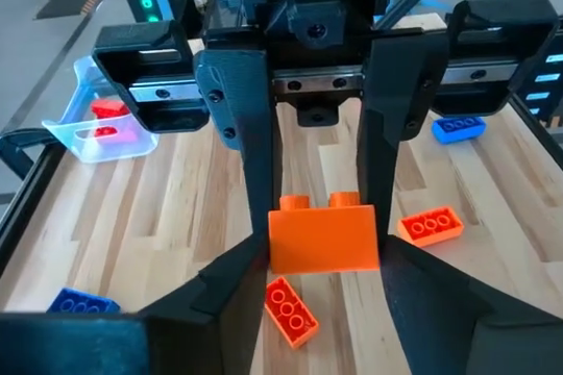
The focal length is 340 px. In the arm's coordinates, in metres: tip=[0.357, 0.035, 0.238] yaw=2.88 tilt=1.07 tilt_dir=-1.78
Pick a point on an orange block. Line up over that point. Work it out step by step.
Orange block: pixel (322, 236)
Going straight down, the gripper lands at: (329, 249)
Error right in the picture ≈ -0.002 m
Error up in the picture ≈ 0.000 m
Picture right, in the arm's axes = (cos(yaw), sin(yaw)) = (cos(2.88), sin(2.88)) = (-0.966, 0.259)
Picture up, in the arm's axes = (-sin(yaw), cos(yaw)) = (-0.259, -0.966)
Move = error right × picture right + error up × picture up = -0.002 × (-0.966, 0.259) + 0.000 × (-0.259, -0.966) = (0.002, -0.001) m
New position = tip + move = (0.357, 0.035) + (0.002, -0.001) = (0.359, 0.034) m
Distance to move = √(0.002² + (-0.001)²) = 0.002 m
Lined up already (within 0.02 m)? 0.002 < 0.02, so yes
